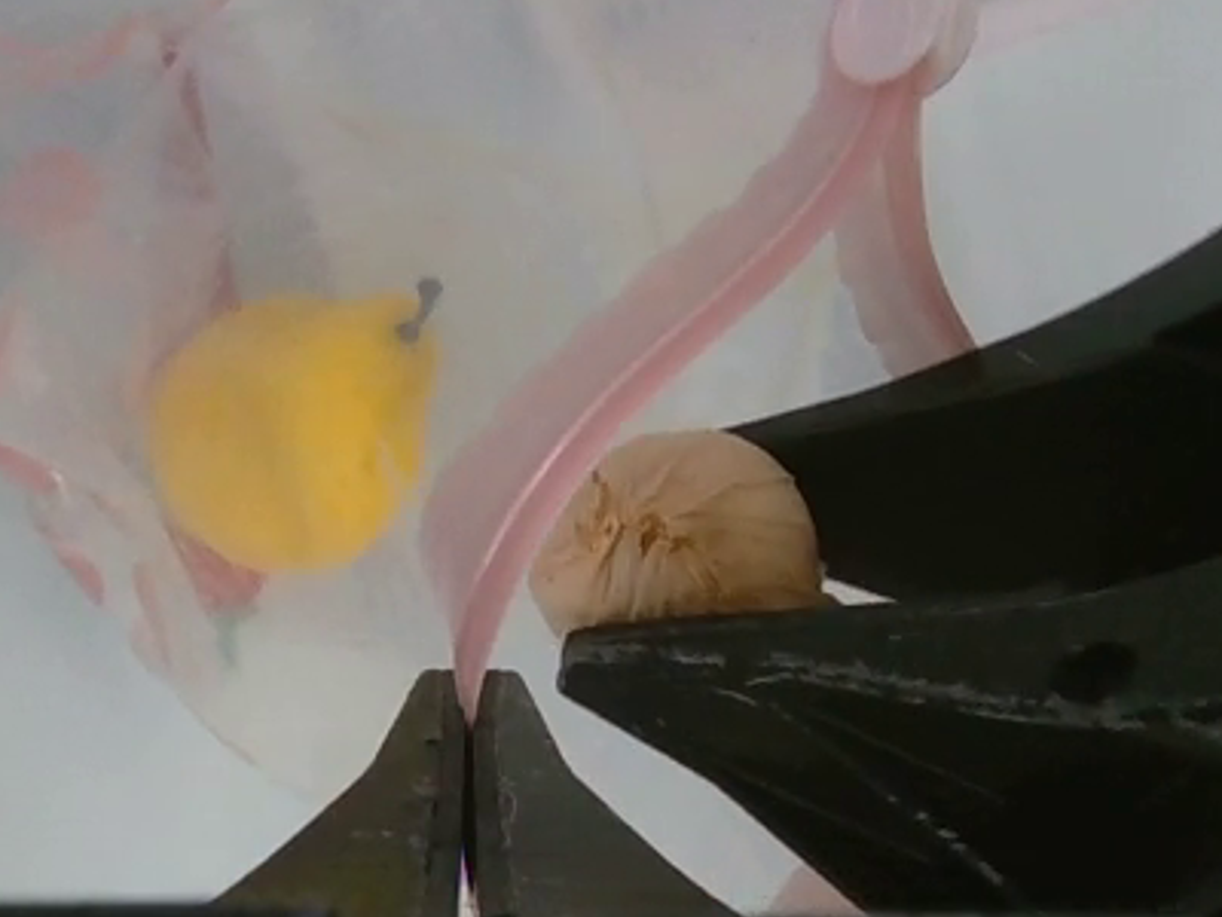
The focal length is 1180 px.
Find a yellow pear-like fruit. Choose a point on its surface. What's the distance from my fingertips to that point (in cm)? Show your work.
Where the fingertips would meet: at (461, 681), depth ≈ 14.9 cm
Yellow pear-like fruit: at (285, 426), depth ≈ 33.7 cm
Ahead = object depth - fingertip depth = 33.7 - 14.9 = 18.8 cm
Right of the fingertips ≈ -5.2 cm
Down from the fingertips ≈ -5.0 cm
Distance = sqrt(ahead^2 + right^2 + down^2) = sqrt(18.8^2 + (-5.2)^2 + (-5.0)^2) = 20.1 cm
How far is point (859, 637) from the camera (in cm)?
14.7
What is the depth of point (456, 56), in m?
0.39
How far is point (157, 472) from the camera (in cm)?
36.3
